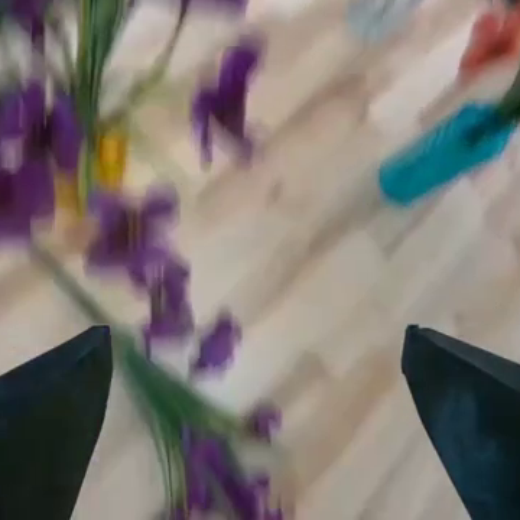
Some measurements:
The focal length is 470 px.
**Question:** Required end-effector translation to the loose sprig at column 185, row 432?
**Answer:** 0.038 metres left, 0.202 metres down, 0.213 metres forward.

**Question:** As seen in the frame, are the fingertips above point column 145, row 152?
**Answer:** No.

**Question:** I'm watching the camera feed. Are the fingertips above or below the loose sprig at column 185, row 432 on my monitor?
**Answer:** Above.

